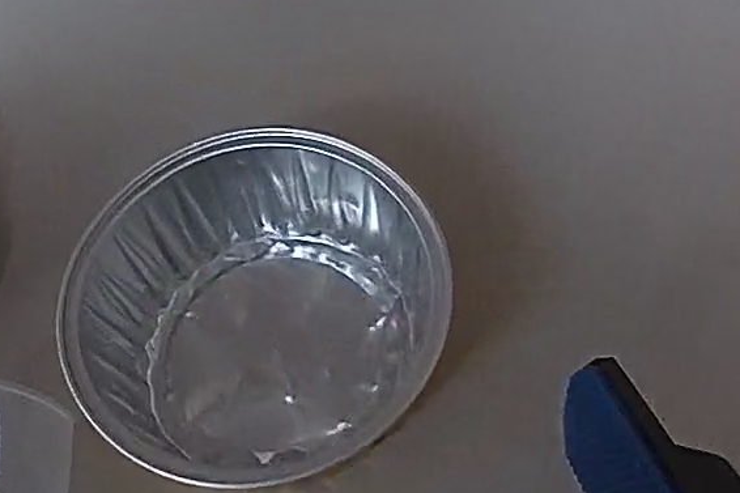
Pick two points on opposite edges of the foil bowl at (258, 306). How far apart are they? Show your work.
Real size ≈ 8.6 cm
Opposite edges: (123, 456), (387, 164)
Size in pixels = √((387 − 123)² + (456 − 164)²) = 394 px
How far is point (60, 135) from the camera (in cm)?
24.8
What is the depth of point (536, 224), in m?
0.196
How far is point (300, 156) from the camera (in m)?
0.185
